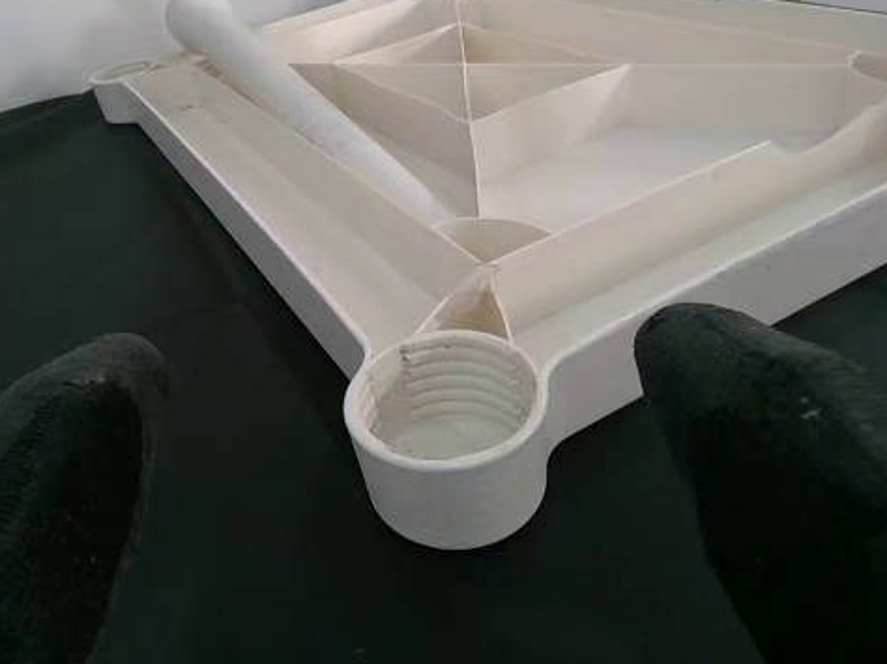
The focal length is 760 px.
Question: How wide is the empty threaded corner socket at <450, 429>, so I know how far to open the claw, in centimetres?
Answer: Somewhere near 4.6 centimetres.

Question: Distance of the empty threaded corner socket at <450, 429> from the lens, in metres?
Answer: 0.211 metres from the camera.

